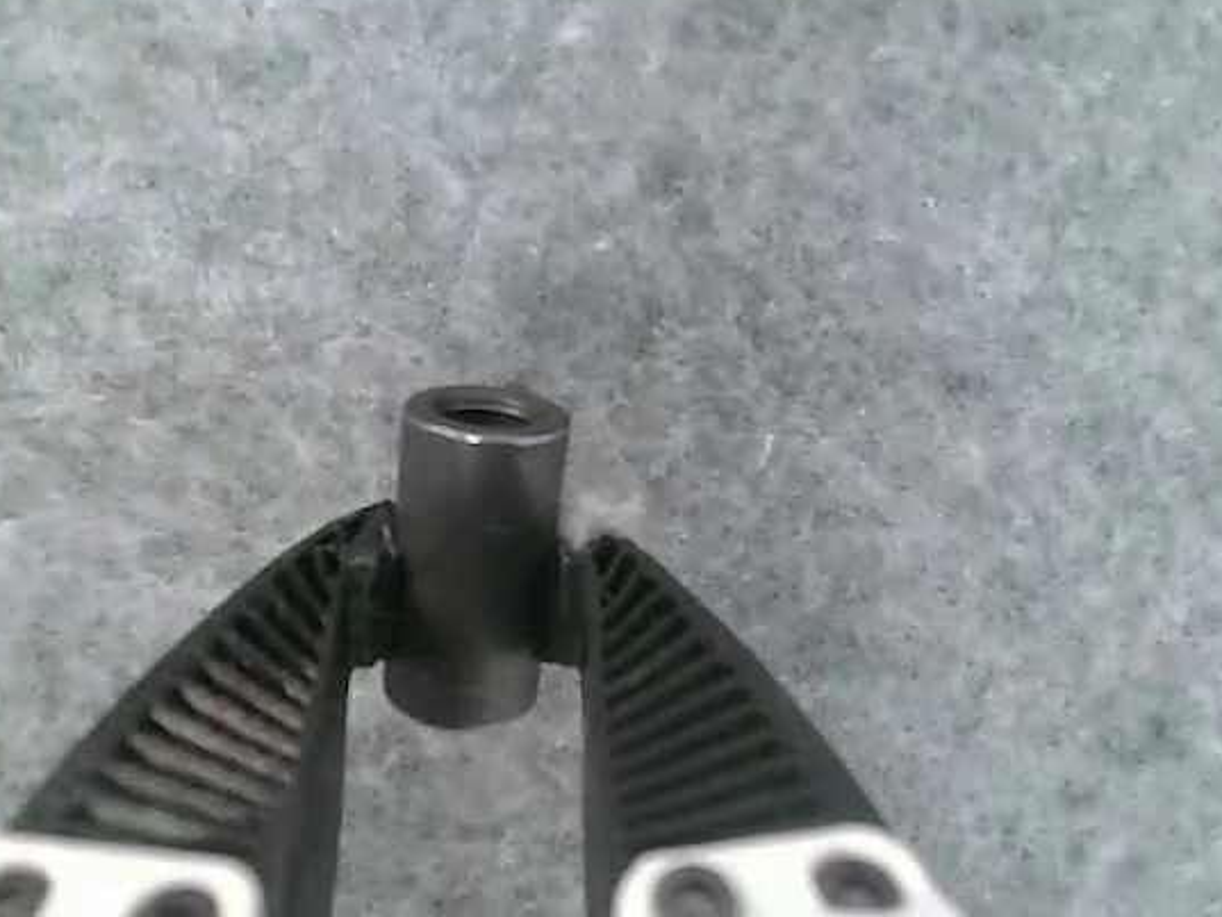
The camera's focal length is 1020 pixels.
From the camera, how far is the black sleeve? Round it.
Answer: 5 inches
